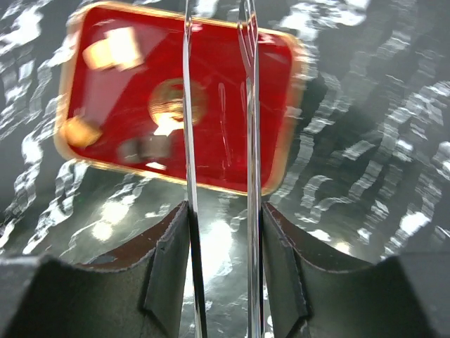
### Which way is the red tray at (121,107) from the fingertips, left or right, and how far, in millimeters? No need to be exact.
Left by 116 mm.

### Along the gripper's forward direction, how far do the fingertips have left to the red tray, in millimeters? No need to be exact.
Roughly 170 mm.

